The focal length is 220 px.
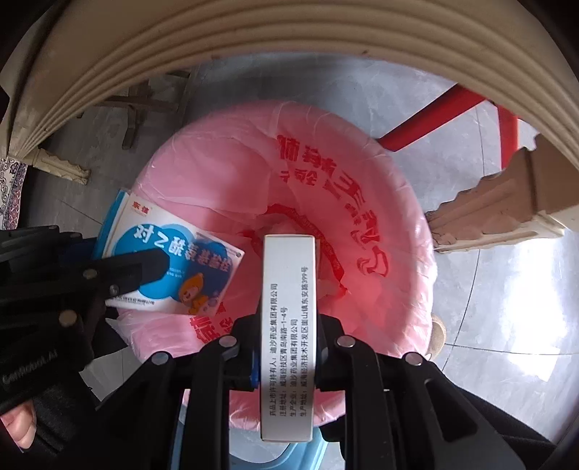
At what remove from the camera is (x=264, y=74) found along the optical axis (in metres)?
0.466

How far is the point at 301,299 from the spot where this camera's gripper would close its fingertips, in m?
0.053

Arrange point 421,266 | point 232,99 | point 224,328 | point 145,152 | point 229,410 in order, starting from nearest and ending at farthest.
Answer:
point 421,266, point 229,410, point 224,328, point 232,99, point 145,152

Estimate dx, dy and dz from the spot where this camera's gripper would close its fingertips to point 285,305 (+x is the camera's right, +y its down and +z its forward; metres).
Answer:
(-0.002, -0.014, -0.051)

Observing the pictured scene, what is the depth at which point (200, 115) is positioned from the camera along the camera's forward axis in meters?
0.491

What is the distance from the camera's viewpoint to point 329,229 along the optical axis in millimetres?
305

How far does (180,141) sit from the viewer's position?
0.532 feet

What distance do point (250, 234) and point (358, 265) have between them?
0.692 feet

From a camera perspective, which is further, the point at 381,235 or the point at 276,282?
the point at 381,235

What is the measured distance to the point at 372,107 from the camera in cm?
40.3

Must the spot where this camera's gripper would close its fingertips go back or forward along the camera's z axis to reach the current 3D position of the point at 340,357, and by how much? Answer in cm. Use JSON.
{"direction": "back", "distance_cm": 5.5}

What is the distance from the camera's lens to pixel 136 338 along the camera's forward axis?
0.153 meters

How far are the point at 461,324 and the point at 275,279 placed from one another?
45.3 cm

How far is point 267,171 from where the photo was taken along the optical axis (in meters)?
0.227

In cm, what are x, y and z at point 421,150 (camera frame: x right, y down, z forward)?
(28.0, -19.4, 37.1)

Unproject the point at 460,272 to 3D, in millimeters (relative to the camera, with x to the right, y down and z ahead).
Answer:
(339, 56, 333)

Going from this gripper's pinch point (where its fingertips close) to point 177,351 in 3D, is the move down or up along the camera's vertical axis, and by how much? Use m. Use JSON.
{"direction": "down", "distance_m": 0.067}

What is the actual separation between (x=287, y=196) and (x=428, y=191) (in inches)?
11.38

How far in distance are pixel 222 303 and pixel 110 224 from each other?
0.706ft

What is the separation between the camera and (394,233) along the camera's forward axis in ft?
0.448

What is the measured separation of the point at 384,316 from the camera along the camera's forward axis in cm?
13.8

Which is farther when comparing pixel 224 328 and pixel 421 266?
pixel 224 328

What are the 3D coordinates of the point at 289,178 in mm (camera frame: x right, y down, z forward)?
(3, -71, 231)

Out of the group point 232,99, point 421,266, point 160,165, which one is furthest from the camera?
point 232,99

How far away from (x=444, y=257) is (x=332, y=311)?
0.253m

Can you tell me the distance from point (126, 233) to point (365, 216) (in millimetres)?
181

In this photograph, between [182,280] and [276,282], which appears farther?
[182,280]
